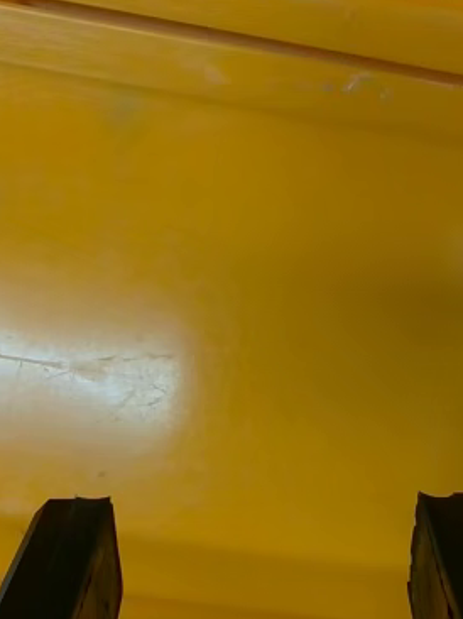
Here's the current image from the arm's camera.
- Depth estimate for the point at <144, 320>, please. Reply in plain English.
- Maybe 27.6cm.
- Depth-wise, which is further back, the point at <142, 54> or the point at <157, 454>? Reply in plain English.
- That would be the point at <157, 454>.
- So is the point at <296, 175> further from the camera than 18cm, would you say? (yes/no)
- yes
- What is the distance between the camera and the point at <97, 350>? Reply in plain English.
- It's about 28.5cm away.
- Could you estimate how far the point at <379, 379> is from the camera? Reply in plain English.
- Roughly 28.5cm.
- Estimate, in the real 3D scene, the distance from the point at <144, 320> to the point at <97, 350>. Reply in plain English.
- Around 2.5cm.
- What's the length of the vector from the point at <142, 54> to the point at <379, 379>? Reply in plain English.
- 17.7cm or so.
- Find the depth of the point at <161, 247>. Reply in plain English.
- Approximately 25.9cm.
